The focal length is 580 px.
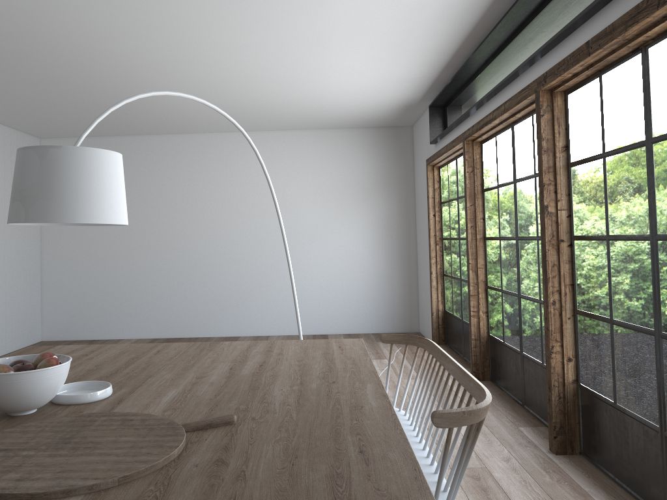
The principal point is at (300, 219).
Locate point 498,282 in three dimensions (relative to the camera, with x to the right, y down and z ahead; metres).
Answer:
(1.67, 0.54, 4.84)

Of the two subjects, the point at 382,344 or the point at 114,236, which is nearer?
the point at 382,344

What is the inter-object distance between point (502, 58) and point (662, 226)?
7.84ft

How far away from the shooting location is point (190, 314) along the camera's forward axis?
7983mm

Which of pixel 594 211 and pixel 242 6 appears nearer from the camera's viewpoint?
pixel 594 211

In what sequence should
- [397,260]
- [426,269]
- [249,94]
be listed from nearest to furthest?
[249,94]
[426,269]
[397,260]

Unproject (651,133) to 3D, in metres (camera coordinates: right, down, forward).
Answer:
(1.57, -0.38, 2.58)

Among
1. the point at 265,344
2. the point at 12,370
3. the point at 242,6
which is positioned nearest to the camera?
the point at 12,370

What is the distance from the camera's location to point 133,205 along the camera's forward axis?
8058mm

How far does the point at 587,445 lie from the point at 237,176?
224 inches

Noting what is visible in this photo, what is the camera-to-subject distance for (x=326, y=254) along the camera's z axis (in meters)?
7.96

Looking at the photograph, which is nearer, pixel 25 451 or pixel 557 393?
pixel 25 451

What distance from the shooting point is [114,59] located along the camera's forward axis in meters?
4.77

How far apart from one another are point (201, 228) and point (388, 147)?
9.29 ft

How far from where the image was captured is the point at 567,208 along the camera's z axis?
11.2 feet

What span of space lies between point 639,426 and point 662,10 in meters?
1.89

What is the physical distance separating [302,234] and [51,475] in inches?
262

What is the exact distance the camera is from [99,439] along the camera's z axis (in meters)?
1.59

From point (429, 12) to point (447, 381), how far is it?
268 cm

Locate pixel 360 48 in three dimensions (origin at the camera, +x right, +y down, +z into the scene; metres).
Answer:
(0.48, -1.39, 4.67)

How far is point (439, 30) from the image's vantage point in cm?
432

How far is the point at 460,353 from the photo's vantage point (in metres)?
6.20

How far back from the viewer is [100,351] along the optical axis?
301 cm
